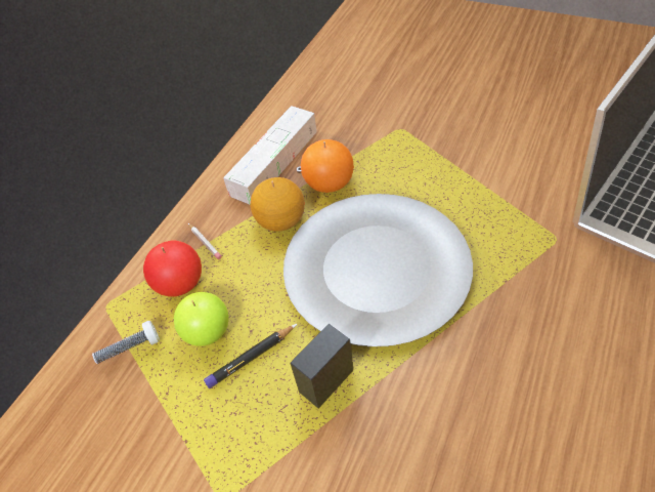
The marker located at [247, 357] has a depth from the camera of 0.682 meters.
The box located at [271, 153] has a depth from the camera of 0.869 meters.
The bolt located at [128, 342] has a depth from the camera of 0.703 meters.
The spot at pixel [630, 162] has a depth from the camera of 0.829 meters.
The spot at pixel [427, 390] has a depth from the camera of 0.650 meters.
The spot at pixel [323, 346] has a depth from the camera of 0.609 meters.
